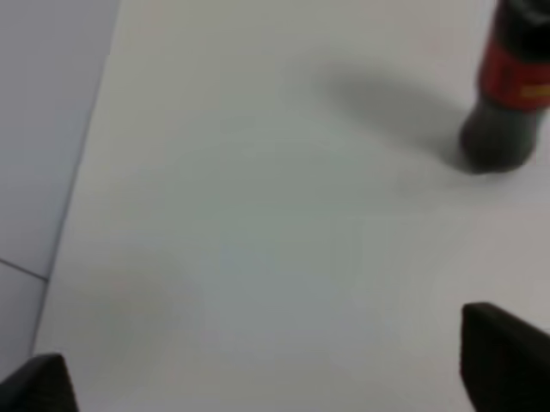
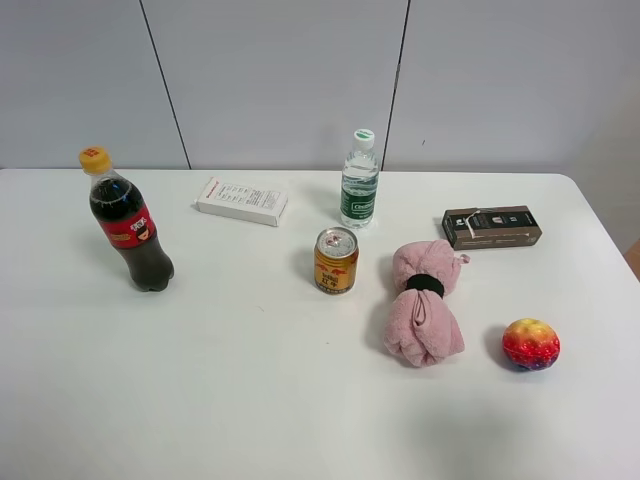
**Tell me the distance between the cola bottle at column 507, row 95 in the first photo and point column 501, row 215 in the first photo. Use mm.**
114

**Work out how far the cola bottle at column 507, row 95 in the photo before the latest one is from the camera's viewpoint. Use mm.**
357

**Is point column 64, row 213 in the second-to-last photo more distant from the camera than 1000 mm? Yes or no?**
No

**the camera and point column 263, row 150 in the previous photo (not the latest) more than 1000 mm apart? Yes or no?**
No

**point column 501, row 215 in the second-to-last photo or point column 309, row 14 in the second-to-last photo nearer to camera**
point column 501, row 215 in the second-to-last photo

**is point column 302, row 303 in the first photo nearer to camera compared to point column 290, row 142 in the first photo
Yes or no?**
Yes

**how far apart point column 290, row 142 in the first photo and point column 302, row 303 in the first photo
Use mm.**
161

